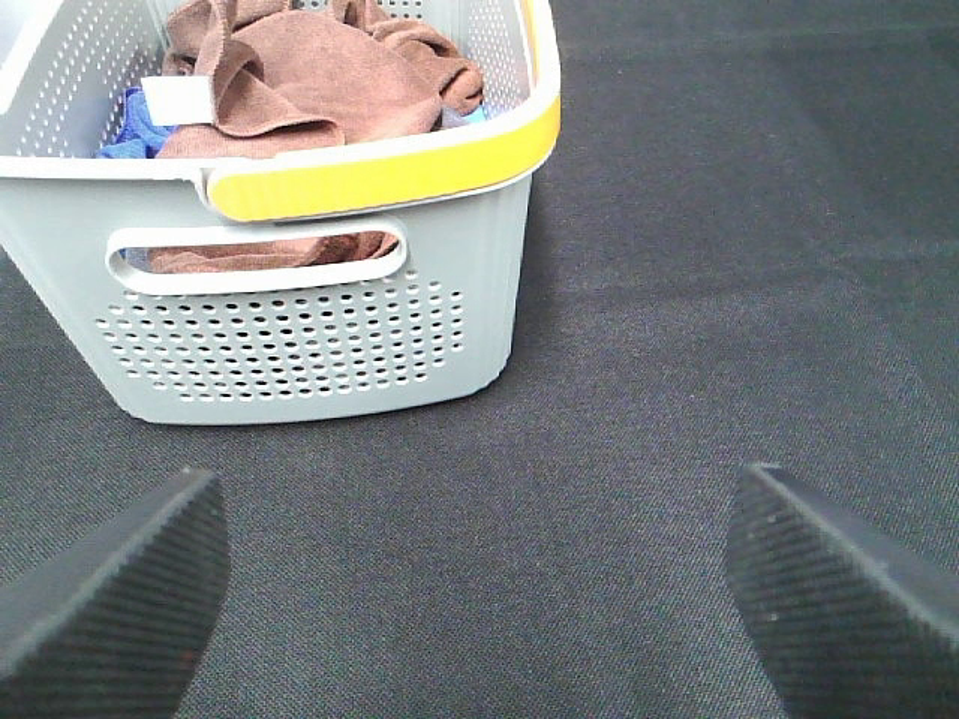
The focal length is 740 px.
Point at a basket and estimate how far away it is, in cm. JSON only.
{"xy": [408, 328], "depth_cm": 36.0}
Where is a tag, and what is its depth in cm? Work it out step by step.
Location: (177, 98)
Endpoints: (177, 75), (179, 124)
Size in pixels = sqrt((179 - 177)^2 + (124 - 75)^2) = 49 px
Actual size ≈ 2.7 cm
Distance = focal length * actual size / size in pixels = 740 * 2.7 / 49 = 40.8 cm
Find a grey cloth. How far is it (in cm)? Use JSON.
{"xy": [740, 288], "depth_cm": 48.7}
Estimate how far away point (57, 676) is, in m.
0.07
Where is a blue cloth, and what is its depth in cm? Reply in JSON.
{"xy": [141, 138], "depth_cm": 46.6}
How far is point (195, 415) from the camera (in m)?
0.40
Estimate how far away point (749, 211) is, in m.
0.54
